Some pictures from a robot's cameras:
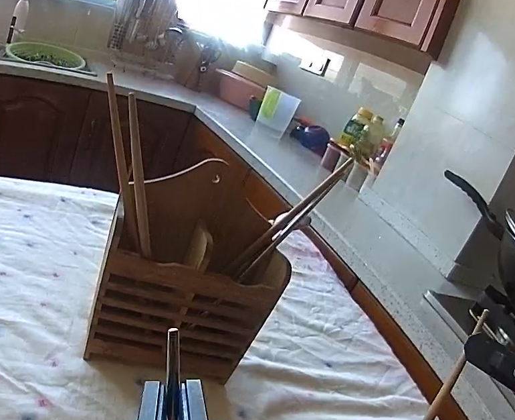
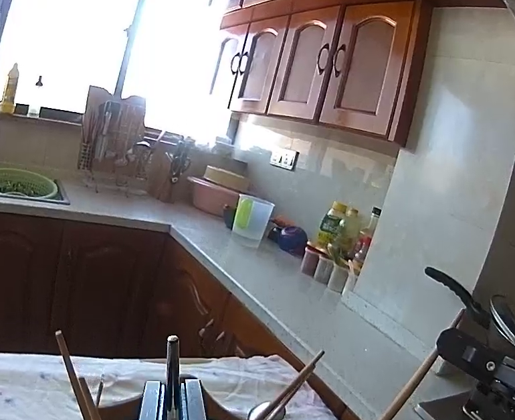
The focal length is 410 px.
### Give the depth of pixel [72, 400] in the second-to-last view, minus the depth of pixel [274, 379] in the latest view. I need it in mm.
-415 millimeters

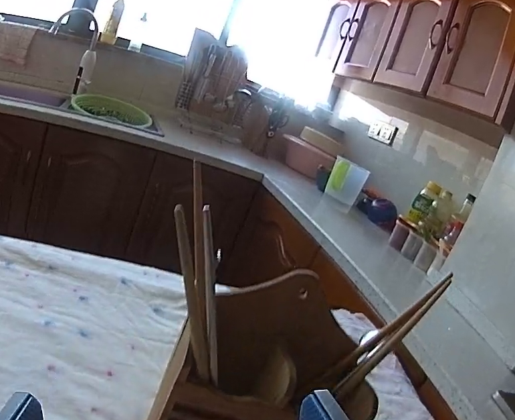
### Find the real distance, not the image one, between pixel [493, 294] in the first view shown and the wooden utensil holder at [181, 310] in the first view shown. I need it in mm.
Approximately 655 millimeters

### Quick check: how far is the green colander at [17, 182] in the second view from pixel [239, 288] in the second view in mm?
Approximately 913 millimeters

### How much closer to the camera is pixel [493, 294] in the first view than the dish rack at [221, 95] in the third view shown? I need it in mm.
899 millimeters

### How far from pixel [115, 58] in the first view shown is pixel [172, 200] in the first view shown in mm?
Approximately 1491 millimeters

